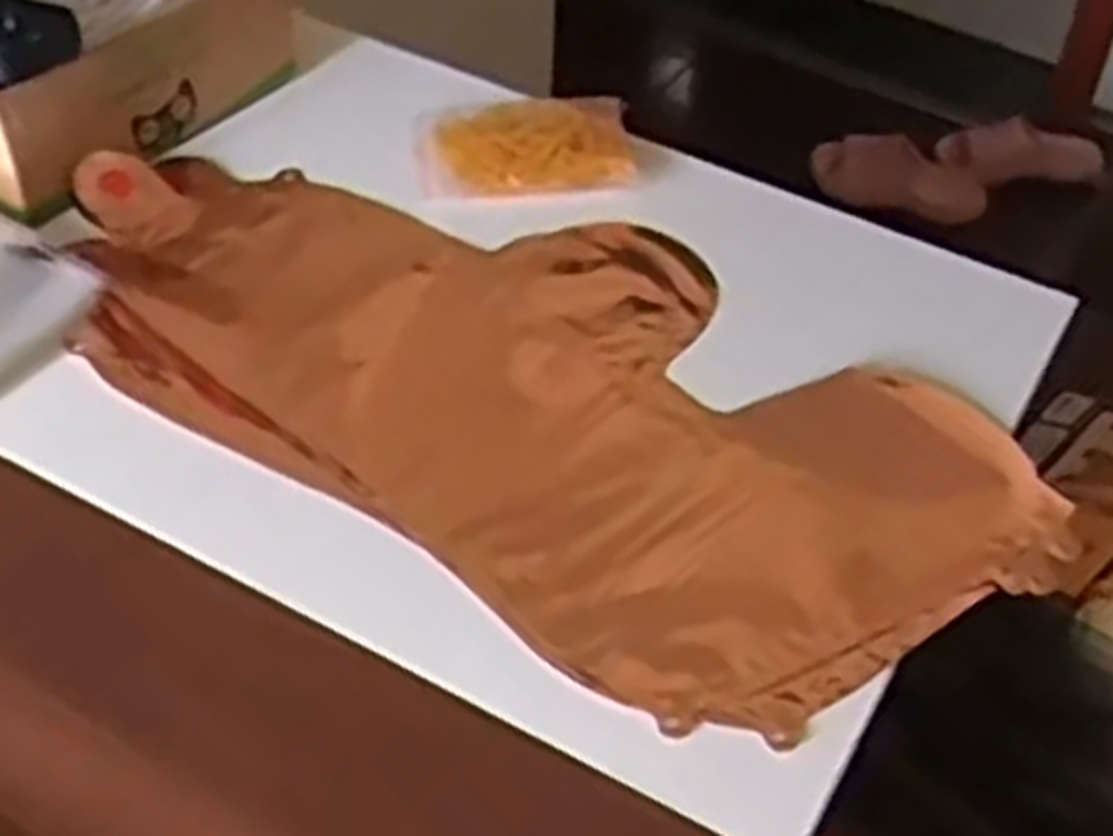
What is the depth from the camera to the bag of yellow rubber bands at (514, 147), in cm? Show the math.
Opposite edges: (418, 156), (631, 139)
Physical span parallel to the image plane ≈ 10.8 cm
Apparent span = sqrt((631 - 418)^2 + (156 - 139)^2) = 214 px
Focal length ≈ 1400 px
Distance = focal length * physical span / apparent span = 1400 * 10.8 / 214 = 70.7 cm
